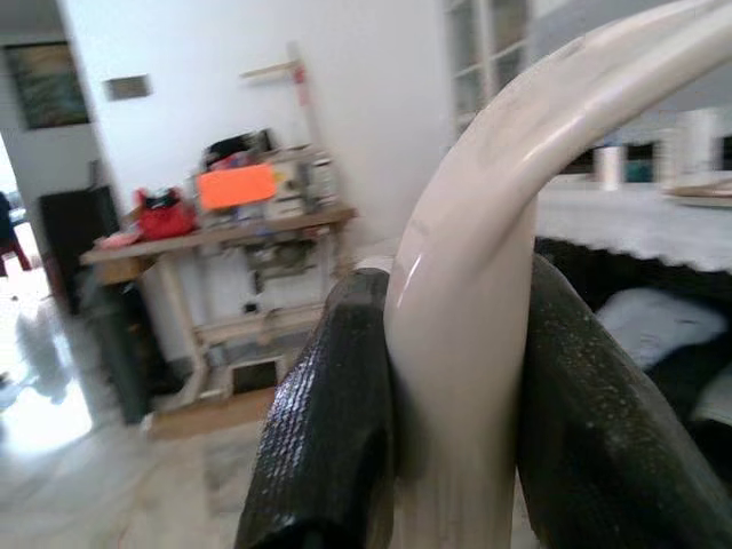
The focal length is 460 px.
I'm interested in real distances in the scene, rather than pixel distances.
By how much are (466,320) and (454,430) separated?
1.8cm

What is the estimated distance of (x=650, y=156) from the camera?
1.02 metres

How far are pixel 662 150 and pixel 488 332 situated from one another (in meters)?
1.06

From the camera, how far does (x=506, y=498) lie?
76 mm

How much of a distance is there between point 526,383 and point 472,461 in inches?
0.61

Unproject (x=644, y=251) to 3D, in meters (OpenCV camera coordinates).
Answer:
(0.550, -0.033, 0.910)

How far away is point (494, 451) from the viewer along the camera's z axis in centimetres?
7.0

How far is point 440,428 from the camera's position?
0.07 metres

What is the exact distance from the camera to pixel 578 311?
0.07 meters

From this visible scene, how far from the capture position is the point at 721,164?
92.5cm

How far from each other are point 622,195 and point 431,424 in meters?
1.04

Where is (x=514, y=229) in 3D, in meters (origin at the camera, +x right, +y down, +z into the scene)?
(0.018, -0.005, 0.058)

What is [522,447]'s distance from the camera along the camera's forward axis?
0.218 feet

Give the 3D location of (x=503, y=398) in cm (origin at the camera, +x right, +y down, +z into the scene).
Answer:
(1.9, 1.9, 6.6)

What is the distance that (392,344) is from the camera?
64 millimetres

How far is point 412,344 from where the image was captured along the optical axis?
63mm

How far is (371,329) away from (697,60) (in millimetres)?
67

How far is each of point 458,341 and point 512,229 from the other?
1.6cm
